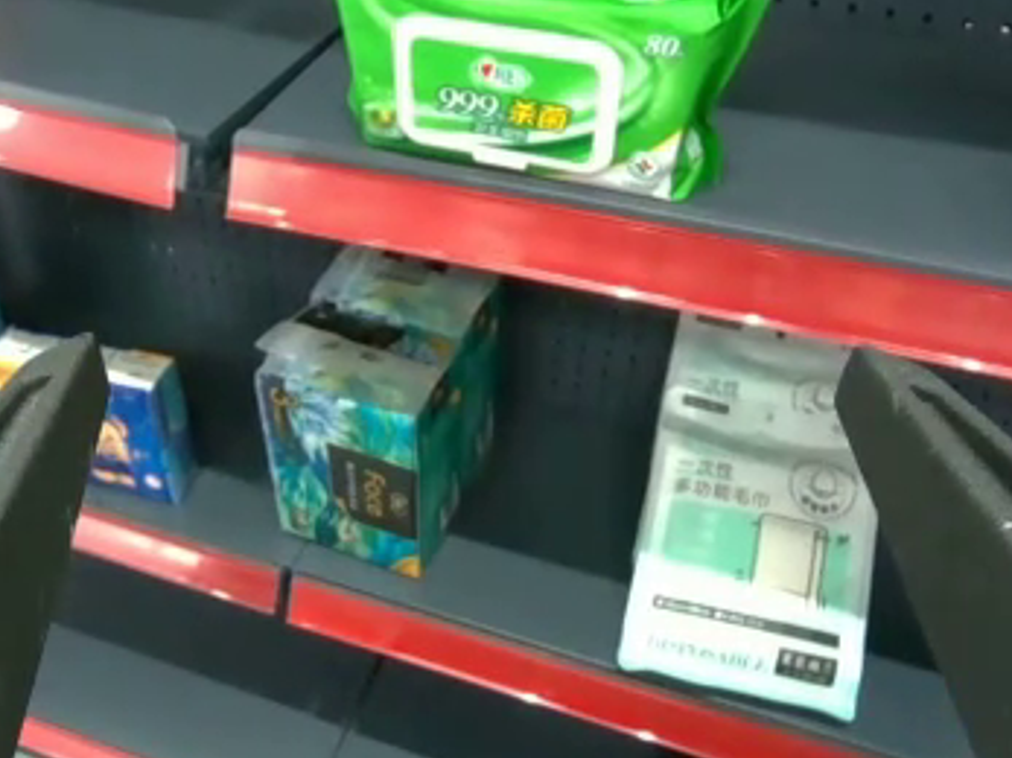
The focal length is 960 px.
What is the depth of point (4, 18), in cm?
63.8
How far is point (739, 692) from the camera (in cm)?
70.3
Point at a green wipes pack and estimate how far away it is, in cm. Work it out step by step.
Position in the image: (540, 62)
Opposite edges: (345, 44), (728, 83)
Span in pixels = sqrt((728 - 345)^2 + (83 - 44)^2) = 385 px
True span: about 18.9 cm
Distance from the camera = focal length * true span / span in pixels = 960 * 18.9 / 385 = 47.1 cm
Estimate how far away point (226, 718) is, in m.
1.055
